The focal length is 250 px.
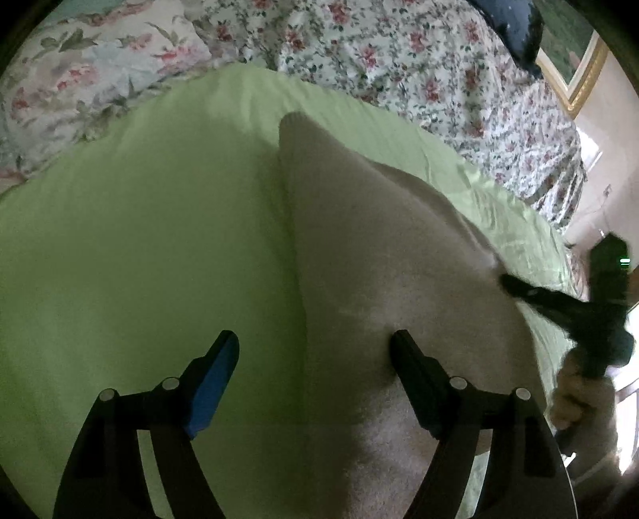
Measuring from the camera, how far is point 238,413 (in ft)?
0.45

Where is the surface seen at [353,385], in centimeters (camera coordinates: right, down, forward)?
(1.7, 5.2, 10.0)

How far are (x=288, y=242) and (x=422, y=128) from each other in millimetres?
500

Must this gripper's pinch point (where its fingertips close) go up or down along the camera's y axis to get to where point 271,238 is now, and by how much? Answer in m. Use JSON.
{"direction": "up", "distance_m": 0.061}

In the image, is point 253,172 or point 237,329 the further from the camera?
point 253,172

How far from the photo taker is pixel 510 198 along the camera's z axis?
1.828 feet

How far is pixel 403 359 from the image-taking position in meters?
0.10

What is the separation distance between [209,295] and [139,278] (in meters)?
0.06

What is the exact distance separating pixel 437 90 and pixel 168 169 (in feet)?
1.81

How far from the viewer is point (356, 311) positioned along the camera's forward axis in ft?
0.39

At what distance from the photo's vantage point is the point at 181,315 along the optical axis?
0.16 meters

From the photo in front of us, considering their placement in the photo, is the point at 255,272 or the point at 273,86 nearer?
the point at 255,272

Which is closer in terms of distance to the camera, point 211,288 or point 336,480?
point 336,480

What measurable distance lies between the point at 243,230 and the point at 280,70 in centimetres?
41.1

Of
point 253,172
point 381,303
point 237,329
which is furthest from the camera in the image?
point 253,172

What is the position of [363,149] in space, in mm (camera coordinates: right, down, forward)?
(74, -184, 345)

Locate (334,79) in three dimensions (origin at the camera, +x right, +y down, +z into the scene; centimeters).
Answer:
(3.9, -39.7, 40.7)

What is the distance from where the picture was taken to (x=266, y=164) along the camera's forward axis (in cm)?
25.9

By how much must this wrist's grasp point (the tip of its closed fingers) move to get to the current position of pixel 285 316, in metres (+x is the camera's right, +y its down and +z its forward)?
(-0.022, 0.002, 0.055)

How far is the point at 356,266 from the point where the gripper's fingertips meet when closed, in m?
0.04

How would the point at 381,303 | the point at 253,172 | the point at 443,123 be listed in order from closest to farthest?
the point at 381,303 → the point at 253,172 → the point at 443,123

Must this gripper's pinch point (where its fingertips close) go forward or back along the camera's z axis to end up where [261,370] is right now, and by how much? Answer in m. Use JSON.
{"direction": "forward", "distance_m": 0.027}

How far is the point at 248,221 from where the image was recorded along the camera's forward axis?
21.8 cm

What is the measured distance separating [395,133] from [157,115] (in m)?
0.41

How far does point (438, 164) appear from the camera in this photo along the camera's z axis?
0.43 m

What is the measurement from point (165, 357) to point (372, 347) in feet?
0.44

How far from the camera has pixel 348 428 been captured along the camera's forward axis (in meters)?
0.09
